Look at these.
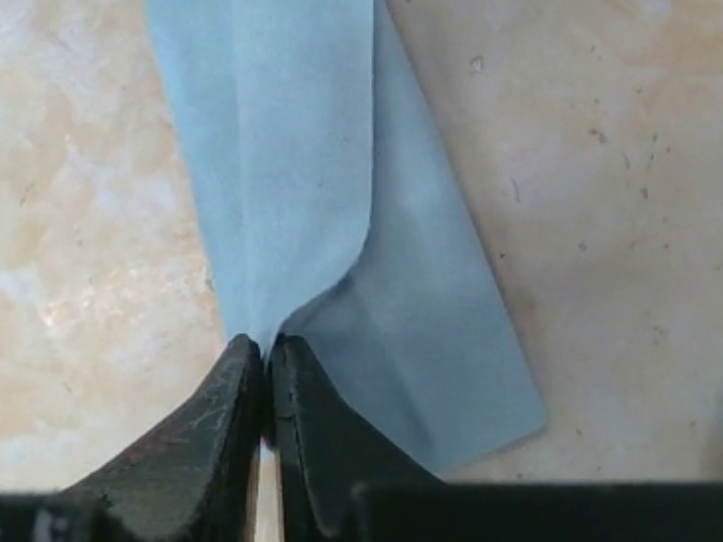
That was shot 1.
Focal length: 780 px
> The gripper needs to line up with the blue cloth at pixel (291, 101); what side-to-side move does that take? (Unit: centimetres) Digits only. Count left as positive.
-0.4
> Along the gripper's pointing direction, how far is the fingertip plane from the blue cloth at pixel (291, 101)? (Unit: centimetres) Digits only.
4.6
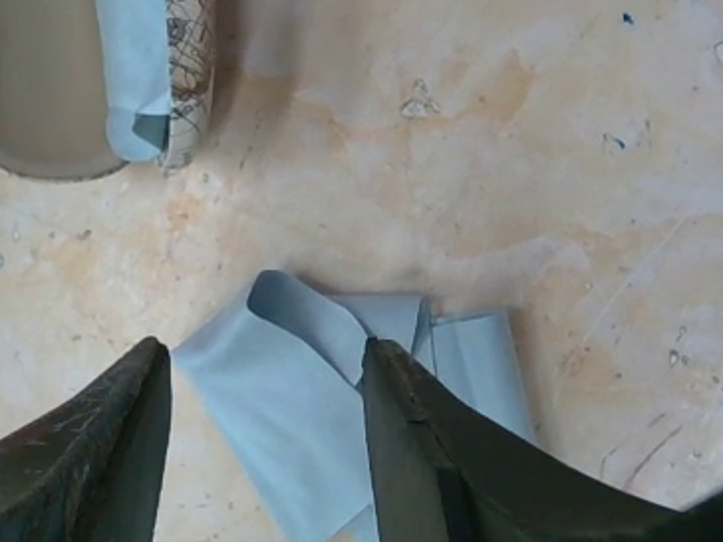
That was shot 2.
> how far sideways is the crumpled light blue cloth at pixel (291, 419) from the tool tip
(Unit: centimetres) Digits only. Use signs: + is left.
-0.4
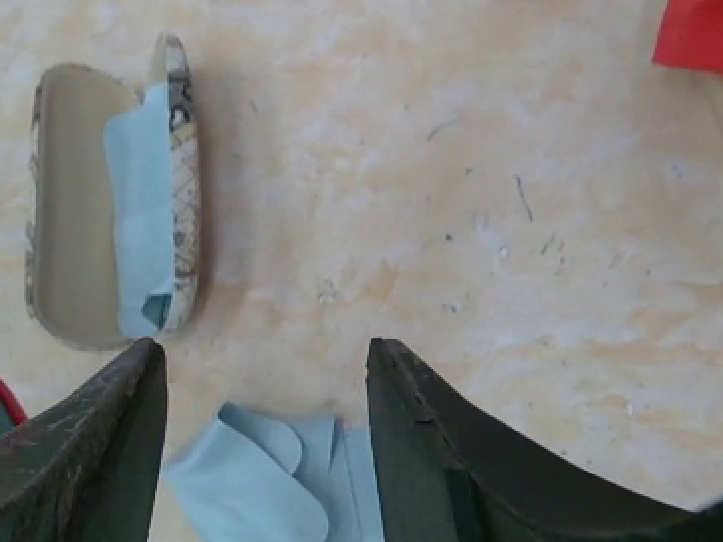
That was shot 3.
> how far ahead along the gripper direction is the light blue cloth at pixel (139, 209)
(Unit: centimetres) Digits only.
19.7
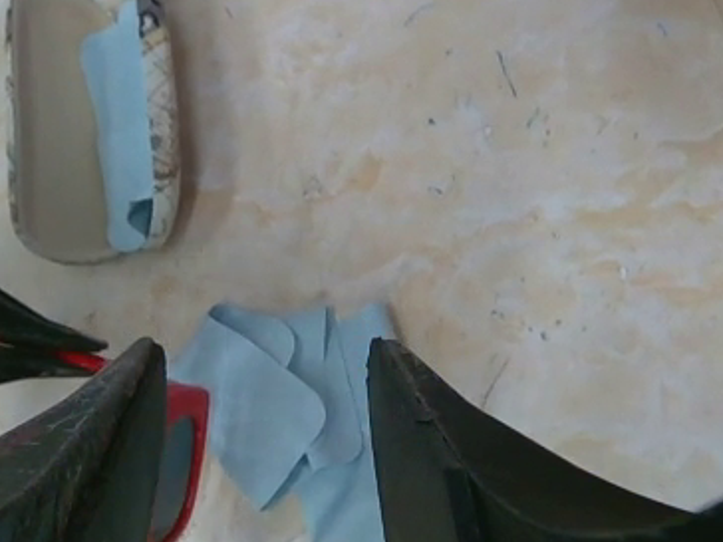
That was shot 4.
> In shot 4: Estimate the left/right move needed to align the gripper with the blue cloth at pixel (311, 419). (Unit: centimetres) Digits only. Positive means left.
-1.3
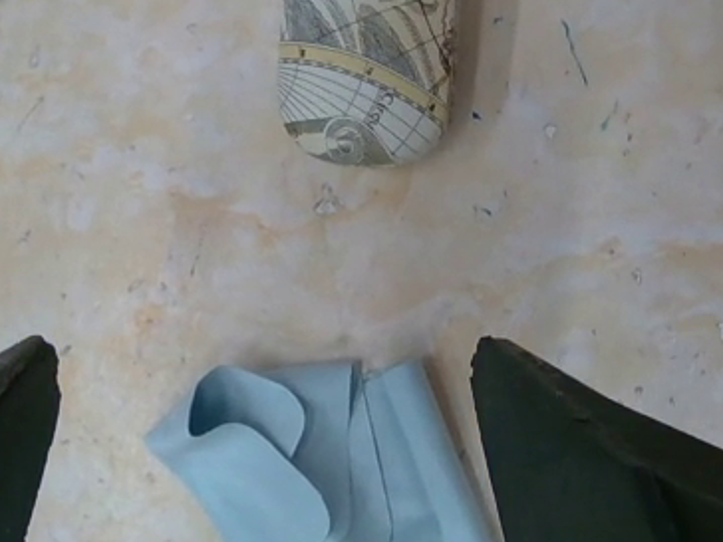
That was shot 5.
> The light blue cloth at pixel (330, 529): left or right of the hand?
right
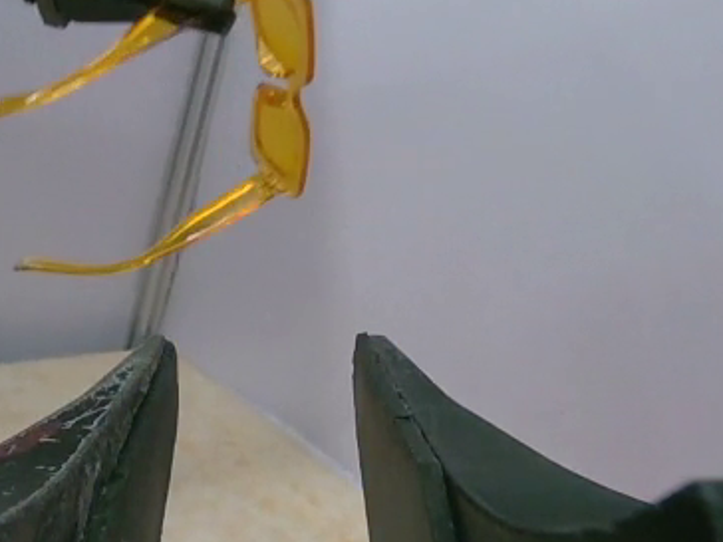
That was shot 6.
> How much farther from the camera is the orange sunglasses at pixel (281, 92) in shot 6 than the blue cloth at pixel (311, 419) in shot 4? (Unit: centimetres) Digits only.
6.4
